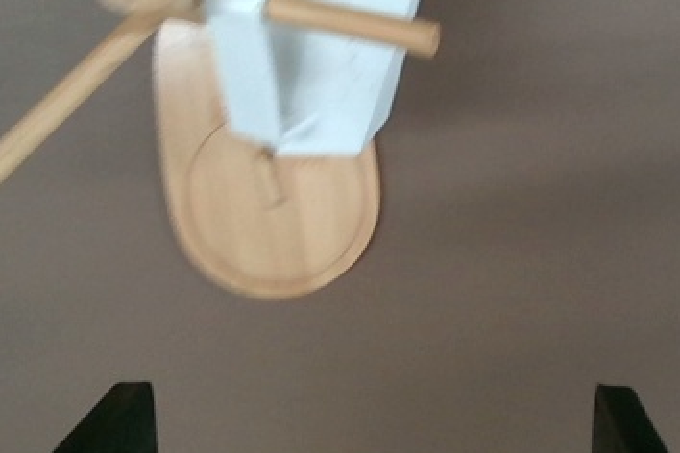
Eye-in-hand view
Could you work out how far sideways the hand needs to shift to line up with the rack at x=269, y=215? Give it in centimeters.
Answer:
9 cm left, more or less.
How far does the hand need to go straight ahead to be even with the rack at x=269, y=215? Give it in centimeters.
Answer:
33 cm from the fingertips.
